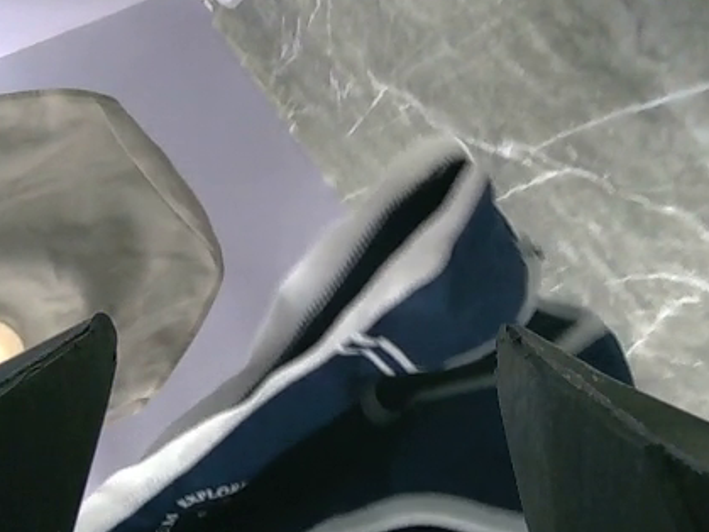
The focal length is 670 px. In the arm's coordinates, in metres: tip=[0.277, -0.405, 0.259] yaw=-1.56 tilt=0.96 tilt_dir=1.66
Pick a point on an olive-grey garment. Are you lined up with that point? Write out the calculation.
Olive-grey garment: at (31, 205)
Going straight down, the gripper lands: right of the picture
Gap right in the picture ≈ -0.305 m
Gap up in the picture ≈ -0.225 m
Picture right, in the arm's axes = (cos(yaw), sin(yaw)) = (cos(-1.56), sin(-1.56)) = (0.011, -1.000)
Picture up, in the arm's axes = (-sin(yaw), cos(yaw)) = (1.000, 0.011)
Move = gap right × picture right + gap up × picture up = -0.305 × (0.011, -1.000) + (-0.225) × (1.000, 0.011) = (-0.228, 0.303) m
New position = tip + move = (0.277, -0.405) + (-0.228, 0.303) = (0.049, -0.102) m
Distance to move = √((-0.228)² + 0.303²) = 0.379 m
Lined up (within 0.02 m)? 0.379 ≥ 0.02, so no
